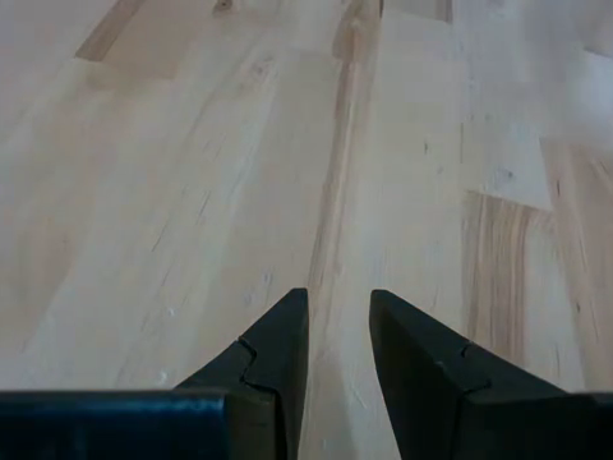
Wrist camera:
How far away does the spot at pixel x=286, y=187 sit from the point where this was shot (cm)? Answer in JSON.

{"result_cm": 12}

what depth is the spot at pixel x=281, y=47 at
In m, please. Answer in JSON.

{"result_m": 0.15}

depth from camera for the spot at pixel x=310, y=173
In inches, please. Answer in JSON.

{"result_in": 5}

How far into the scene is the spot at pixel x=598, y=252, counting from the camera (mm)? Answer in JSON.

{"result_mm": 121}

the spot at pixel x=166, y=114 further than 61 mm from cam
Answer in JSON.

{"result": true}

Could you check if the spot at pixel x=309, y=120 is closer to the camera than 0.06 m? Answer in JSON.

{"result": false}

